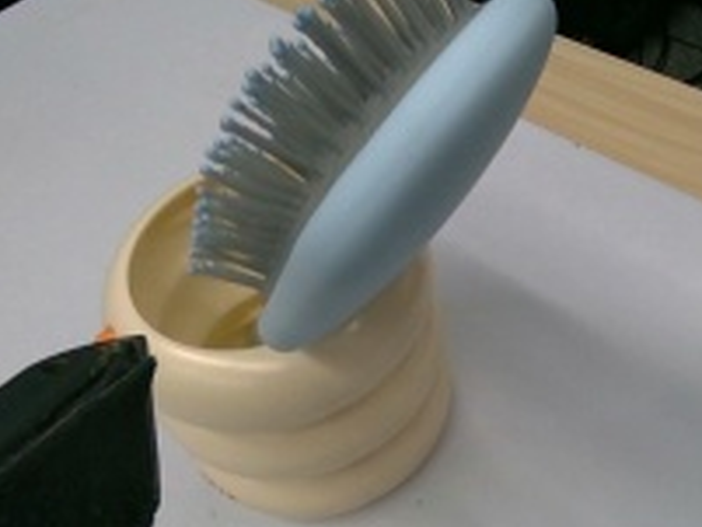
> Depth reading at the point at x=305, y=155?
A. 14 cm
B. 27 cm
A
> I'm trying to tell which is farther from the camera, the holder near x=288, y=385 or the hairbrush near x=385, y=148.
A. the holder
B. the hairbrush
A
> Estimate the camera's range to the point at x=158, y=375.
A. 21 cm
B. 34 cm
A
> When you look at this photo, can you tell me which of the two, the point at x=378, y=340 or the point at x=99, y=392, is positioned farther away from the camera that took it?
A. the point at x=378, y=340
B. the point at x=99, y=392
A
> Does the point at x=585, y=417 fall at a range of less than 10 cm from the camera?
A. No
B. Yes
A
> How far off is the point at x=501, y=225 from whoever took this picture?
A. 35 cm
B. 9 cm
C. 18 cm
A
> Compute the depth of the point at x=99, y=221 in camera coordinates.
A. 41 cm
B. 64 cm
A
